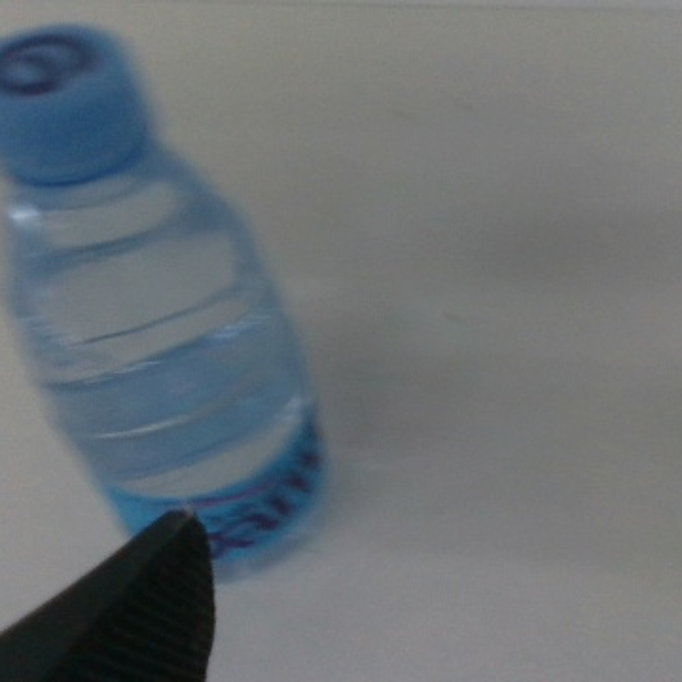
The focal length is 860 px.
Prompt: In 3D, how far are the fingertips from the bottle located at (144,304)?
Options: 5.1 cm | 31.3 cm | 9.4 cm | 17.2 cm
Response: 9.4 cm

